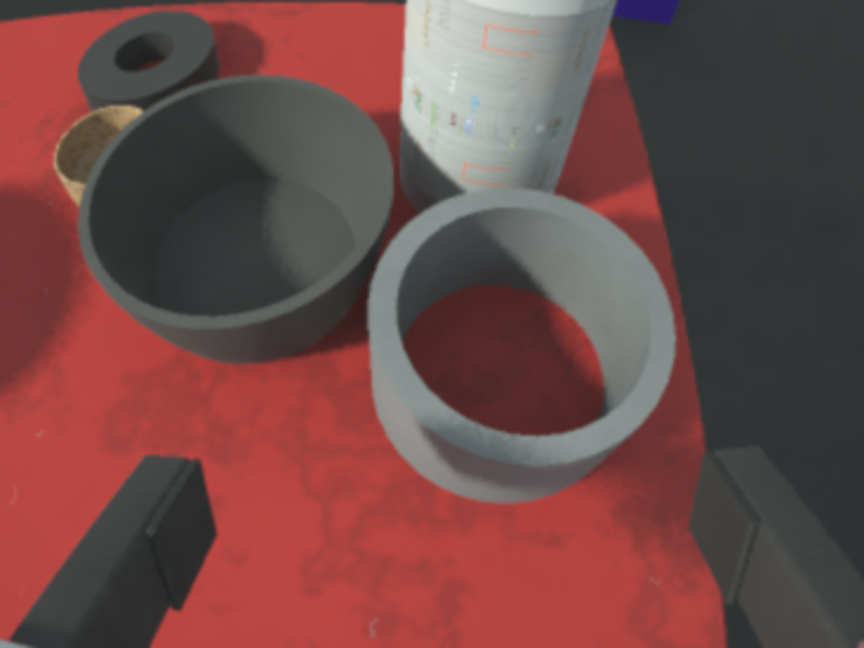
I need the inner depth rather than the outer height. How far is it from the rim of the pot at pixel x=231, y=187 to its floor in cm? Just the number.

4.6

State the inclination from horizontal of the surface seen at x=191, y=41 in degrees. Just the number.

0

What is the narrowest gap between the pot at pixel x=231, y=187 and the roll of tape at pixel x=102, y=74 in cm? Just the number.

4.6

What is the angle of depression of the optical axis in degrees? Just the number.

62

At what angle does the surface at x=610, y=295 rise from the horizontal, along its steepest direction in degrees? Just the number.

90

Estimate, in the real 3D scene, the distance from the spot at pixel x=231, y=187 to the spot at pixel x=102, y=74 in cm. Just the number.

9.8

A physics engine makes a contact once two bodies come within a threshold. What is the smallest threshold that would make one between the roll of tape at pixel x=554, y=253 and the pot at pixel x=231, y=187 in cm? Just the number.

0.5

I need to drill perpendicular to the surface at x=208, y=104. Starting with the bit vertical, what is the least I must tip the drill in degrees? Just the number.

83

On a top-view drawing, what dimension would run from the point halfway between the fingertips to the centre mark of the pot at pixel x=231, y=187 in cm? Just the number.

12.9

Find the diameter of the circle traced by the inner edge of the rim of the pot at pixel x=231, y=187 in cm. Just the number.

10.1

